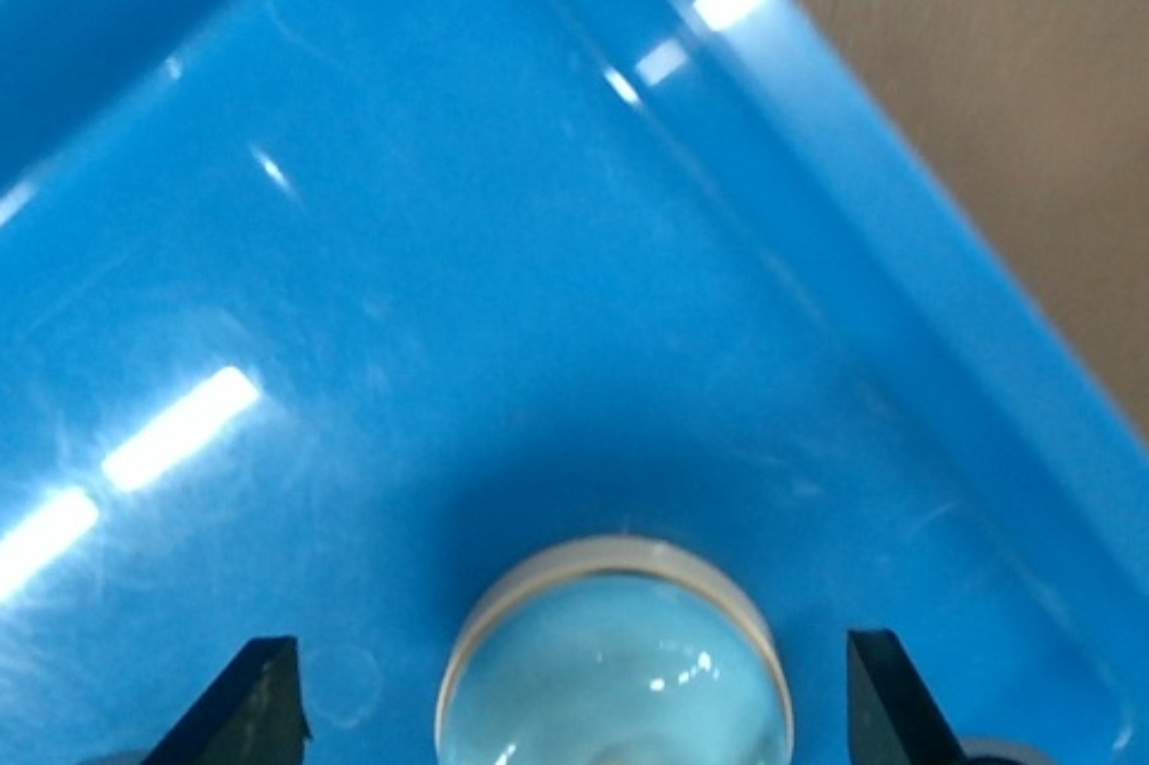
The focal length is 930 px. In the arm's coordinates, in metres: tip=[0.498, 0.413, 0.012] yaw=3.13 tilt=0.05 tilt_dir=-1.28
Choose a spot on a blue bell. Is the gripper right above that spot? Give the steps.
Blue bell: at (615, 739)
Going straight down, the gripper lands at: (575, 651)
Error right in the picture ≈ 0.008 m
Error up in the picture ≈ -0.002 m
Picture right, in the arm's axes = (cos(yaw), sin(yaw)) = (cos(3.13), sin(3.13)) = (-1.000, 0.012)
Picture up, in the arm's axes = (-sin(yaw), cos(yaw)) = (-0.012, -1.000)
Move = error right · picture right + error up · picture up = 0.008 · (-1.000, 0.012) + (-0.002) · (-0.012, -1.000) = (-0.008, 0.002) m
Target = tip + move = (0.498, 0.413) + (-0.008, 0.002) = (0.490, 0.415) m
Length of the move = √((-0.008)² + 0.002²) = 0.008 m
Lined up (within 0.02 m)? 0.008 < 0.02, so yes
